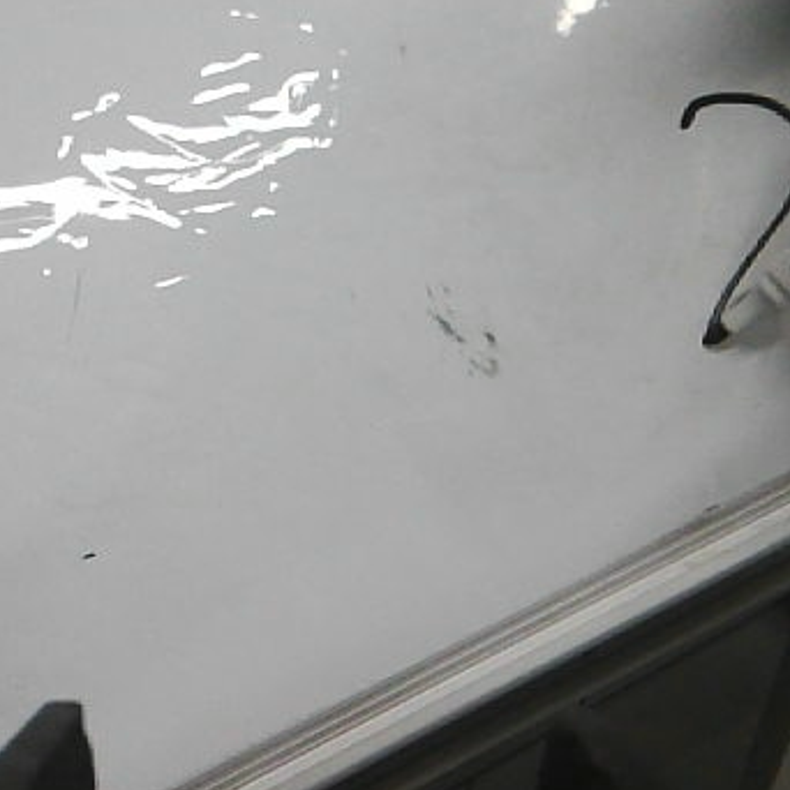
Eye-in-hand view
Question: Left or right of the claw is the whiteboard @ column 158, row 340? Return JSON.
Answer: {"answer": "left"}

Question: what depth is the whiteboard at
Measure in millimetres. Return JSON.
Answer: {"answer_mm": 274}

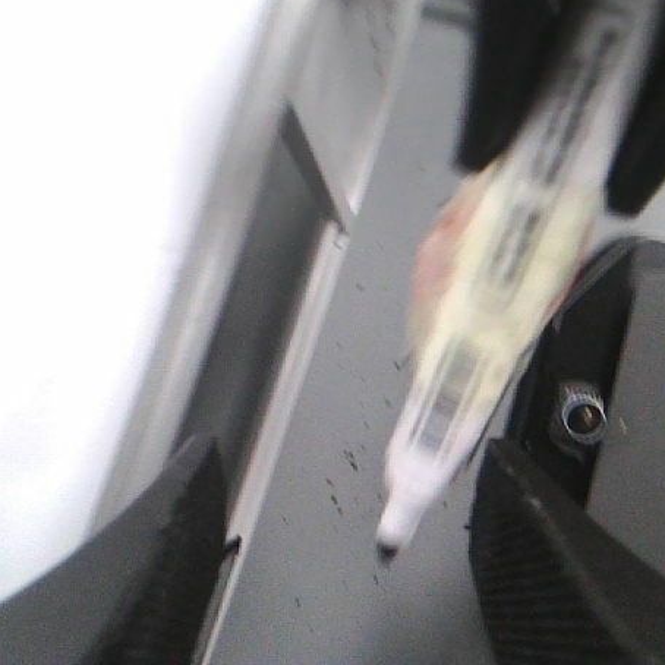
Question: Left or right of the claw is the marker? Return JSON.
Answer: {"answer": "right"}

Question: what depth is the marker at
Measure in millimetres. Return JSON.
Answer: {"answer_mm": 103}

